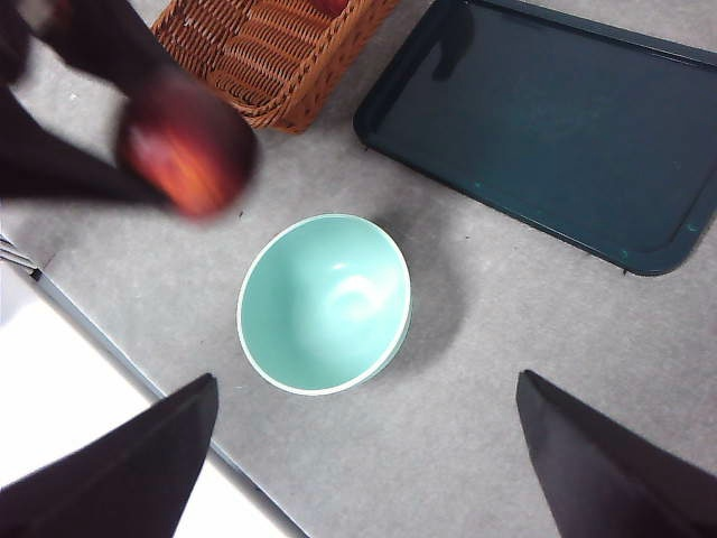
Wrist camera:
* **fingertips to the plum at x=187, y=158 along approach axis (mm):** 54
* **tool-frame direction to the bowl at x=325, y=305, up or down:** down
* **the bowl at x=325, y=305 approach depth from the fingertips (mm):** 239
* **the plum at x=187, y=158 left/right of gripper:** left
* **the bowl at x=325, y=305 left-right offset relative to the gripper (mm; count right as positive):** -32
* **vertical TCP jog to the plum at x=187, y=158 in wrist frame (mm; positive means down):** -47
